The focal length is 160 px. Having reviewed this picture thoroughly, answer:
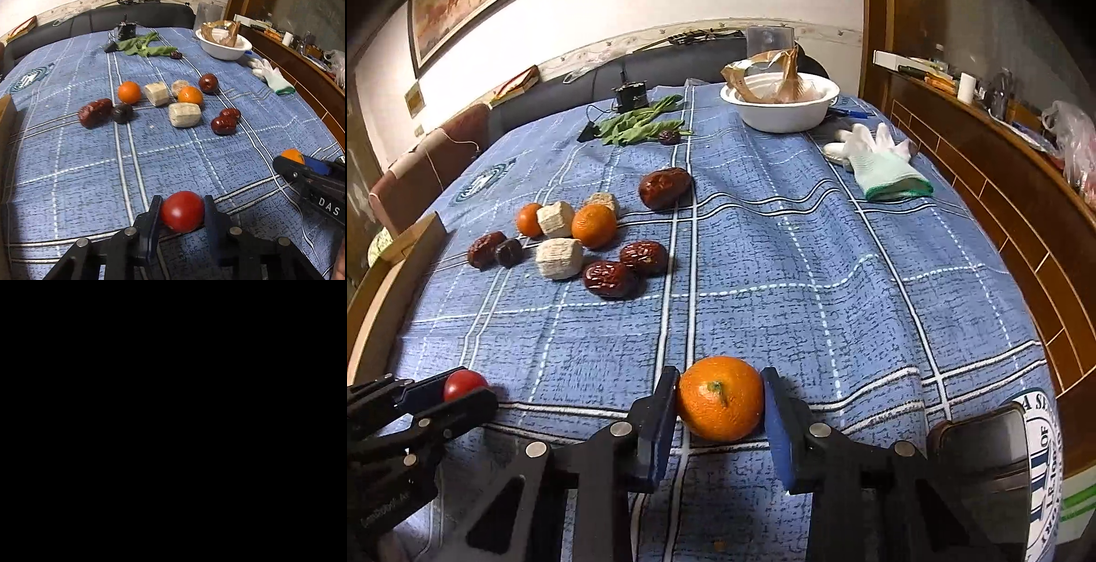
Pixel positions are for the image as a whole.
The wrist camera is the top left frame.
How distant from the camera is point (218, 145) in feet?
0.582

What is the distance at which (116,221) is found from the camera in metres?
0.113

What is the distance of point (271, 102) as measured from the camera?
0.844 ft

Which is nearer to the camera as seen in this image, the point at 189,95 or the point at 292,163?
the point at 292,163

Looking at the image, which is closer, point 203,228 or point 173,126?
point 203,228

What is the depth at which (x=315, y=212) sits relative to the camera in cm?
12.3

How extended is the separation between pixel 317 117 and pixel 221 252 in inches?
15.56

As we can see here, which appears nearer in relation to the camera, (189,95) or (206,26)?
(189,95)

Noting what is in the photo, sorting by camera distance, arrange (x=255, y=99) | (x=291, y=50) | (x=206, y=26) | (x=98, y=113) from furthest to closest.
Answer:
(x=291, y=50) → (x=206, y=26) → (x=255, y=99) → (x=98, y=113)

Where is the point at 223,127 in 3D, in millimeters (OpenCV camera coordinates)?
(58, -15, 179)

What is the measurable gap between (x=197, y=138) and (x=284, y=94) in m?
0.277

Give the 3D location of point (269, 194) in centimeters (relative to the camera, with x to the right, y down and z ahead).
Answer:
(10.1, 5.4, 14.0)

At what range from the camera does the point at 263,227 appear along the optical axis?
116 millimetres

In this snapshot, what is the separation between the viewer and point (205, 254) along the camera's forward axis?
9.9cm

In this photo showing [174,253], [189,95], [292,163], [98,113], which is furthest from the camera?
[189,95]

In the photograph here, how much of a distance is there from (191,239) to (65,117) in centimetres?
20.7

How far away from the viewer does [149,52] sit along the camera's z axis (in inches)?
12.56

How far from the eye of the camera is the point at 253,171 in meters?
0.157

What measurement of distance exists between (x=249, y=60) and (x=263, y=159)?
37.3 cm

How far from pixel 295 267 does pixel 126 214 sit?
12.2 cm

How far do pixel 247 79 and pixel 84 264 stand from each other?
373 millimetres

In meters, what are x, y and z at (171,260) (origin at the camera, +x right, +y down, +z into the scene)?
(-0.002, 0.087, 0.094)

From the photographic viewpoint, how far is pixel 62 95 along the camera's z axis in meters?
0.214
